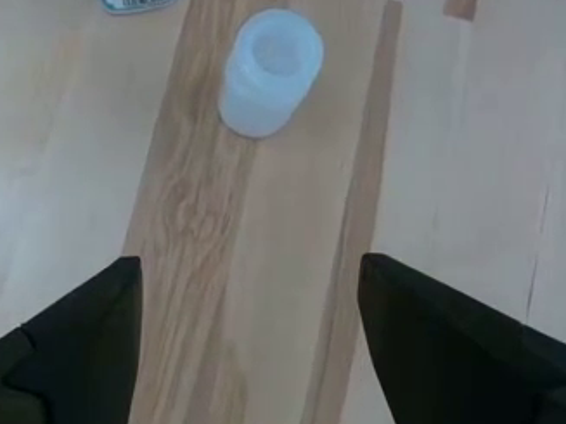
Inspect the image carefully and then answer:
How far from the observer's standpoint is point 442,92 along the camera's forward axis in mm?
274

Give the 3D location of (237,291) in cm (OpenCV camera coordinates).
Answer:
(-2.0, 3.4, 24.4)

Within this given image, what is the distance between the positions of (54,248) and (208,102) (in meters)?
0.093

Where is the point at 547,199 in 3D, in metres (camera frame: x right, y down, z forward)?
(0.120, -0.006, 0.279)

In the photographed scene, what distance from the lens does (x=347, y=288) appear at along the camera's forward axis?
0.254 m

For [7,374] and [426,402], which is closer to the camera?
[7,374]

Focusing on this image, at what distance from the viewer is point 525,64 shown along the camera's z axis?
28.5 centimetres

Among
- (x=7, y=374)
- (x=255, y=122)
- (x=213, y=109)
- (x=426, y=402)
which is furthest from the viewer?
(x=213, y=109)

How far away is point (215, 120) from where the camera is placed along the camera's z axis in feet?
0.820

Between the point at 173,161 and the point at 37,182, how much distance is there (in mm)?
60

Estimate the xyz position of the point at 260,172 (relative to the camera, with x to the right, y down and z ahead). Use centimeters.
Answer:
(-1.1, -1.8, 25.2)

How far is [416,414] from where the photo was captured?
0.292 ft

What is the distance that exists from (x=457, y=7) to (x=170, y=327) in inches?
8.01

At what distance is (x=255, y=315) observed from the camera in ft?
0.800

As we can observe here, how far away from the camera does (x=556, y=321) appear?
273 millimetres

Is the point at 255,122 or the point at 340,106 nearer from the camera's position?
the point at 255,122

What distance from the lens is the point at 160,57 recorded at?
0.812 ft

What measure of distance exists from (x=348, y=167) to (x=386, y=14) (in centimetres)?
7.8

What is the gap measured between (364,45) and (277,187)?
8.1cm

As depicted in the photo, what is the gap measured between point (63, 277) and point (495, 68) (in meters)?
0.223

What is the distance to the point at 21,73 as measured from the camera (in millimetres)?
233

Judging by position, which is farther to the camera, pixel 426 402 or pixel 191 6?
pixel 191 6

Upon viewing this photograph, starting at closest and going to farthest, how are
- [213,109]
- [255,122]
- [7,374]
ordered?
1. [7,374]
2. [255,122]
3. [213,109]
